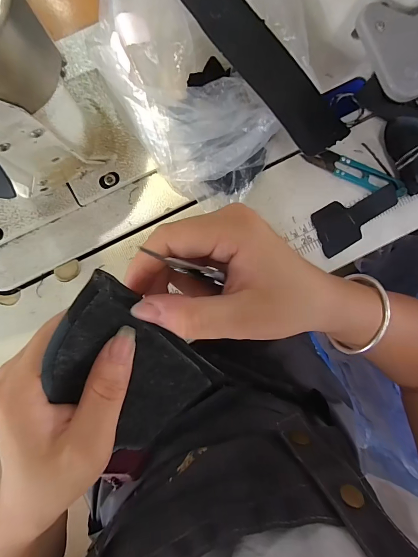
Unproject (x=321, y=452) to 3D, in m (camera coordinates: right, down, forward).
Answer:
(0.091, 0.141, 0.257)

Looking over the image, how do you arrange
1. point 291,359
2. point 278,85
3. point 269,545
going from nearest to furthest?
point 269,545, point 278,85, point 291,359

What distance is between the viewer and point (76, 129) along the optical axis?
0.747ft

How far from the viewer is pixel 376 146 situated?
1.016ft

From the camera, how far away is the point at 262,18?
0.261m

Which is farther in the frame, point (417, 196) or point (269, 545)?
point (417, 196)

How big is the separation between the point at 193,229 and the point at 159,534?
0.742 feet

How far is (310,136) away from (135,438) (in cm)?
26.0

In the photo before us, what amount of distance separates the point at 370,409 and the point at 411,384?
17.80 inches

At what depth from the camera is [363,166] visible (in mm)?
307

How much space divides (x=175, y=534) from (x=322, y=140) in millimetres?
321

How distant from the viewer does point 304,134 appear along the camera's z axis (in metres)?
0.259

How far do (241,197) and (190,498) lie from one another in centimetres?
26.4

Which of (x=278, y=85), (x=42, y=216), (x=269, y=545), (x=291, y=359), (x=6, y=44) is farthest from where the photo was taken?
(x=291, y=359)

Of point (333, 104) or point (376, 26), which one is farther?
point (333, 104)

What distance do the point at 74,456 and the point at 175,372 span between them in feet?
0.217

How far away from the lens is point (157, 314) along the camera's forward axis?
15.0cm

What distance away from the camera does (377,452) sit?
65.3 cm

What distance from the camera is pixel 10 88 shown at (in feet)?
0.492

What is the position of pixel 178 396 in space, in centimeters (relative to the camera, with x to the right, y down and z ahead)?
(-1.9, 7.4, 20.0)

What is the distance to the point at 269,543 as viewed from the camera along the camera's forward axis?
204 mm

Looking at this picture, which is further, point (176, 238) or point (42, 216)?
point (42, 216)

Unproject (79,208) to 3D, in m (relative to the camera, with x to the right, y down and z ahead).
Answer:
(-0.120, -0.065, 0.293)
